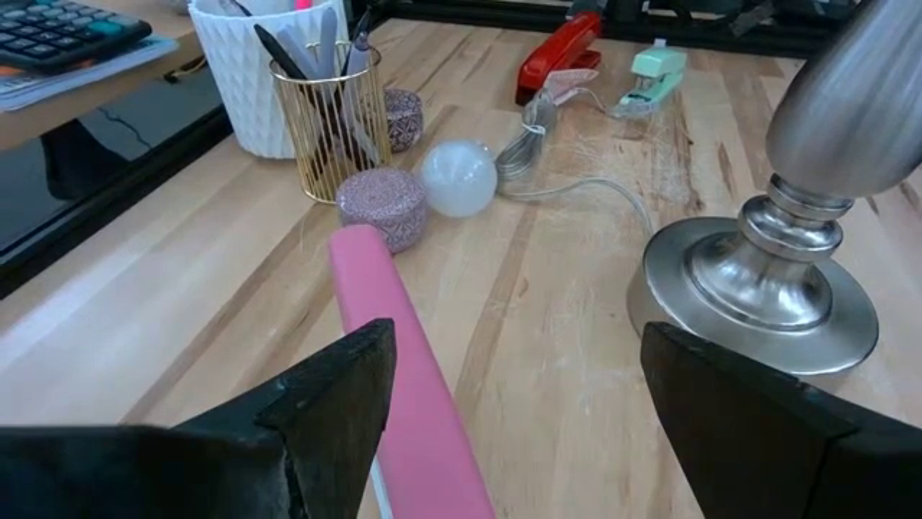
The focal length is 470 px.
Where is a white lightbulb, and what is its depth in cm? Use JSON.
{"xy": [458, 167], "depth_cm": 33.9}
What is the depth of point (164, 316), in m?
0.298
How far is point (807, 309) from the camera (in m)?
0.248
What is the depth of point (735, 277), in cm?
25.6
